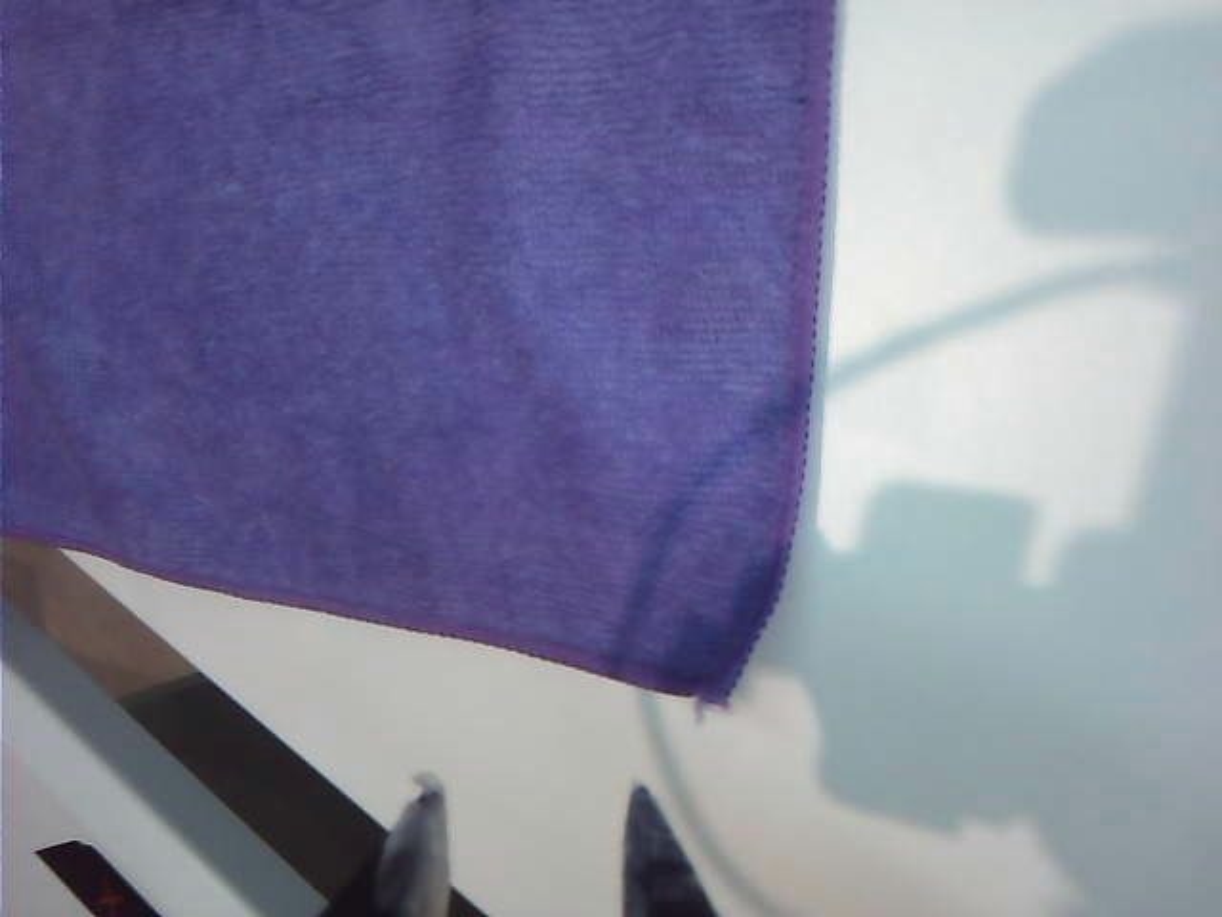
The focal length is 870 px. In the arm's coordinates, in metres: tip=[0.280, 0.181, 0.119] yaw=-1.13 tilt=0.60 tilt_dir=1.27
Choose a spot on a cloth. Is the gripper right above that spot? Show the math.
Cloth: at (384, 308)
Going straight down, the gripper lands at: (768, 595)
Offset right in the image ≈ -0.092 m
Offset up in the image ≈ 0.052 m
Image right, in the arm's axes = (cos(yaw), sin(yaw)) = (cos(-1.13), sin(-1.13)) = (0.427, -0.904)
Image up, in the arm's axes = (-sin(yaw), cos(yaw)) = (0.904, 0.427)
Move = offset right × image right + offset up × image up = -0.092 × (0.427, -0.904) + 0.052 × (0.904, 0.427) = (0.008, 0.105) m
Goal = tip + move = (0.280, 0.181) + (0.008, 0.105) = (0.288, 0.286) m
Distance to move = √(0.008² + 0.105²) = 0.105 m
Lined up (within 0.02 m)? 0.105 ≥ 0.02, so no
